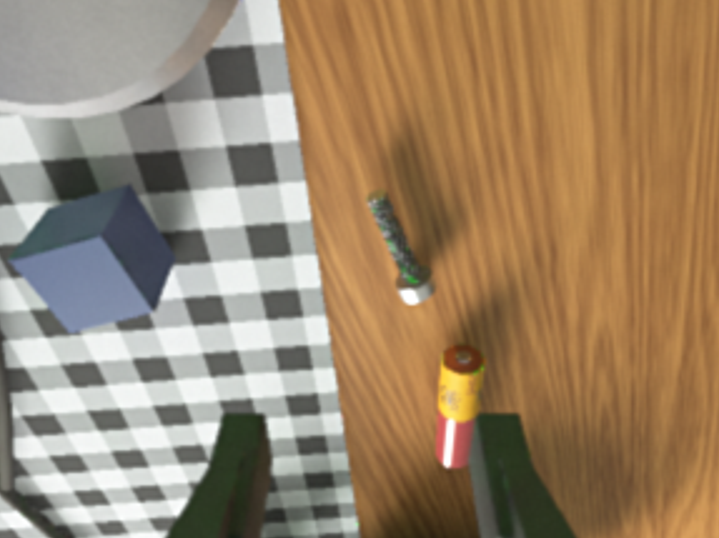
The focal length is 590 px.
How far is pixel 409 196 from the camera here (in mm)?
162

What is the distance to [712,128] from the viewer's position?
0.501 ft

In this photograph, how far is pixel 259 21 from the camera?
0.442ft

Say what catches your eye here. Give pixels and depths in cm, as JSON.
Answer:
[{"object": "battery", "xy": [459, 404], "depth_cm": 19.2}, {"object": "cube", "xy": [96, 258], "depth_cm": 14.1}, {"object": "bolt", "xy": [412, 276], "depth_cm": 16.8}]

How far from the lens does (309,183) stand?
6.27 inches

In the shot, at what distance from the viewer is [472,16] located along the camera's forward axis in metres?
0.14

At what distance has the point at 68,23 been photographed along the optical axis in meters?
0.10

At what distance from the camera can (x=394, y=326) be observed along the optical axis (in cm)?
19.0
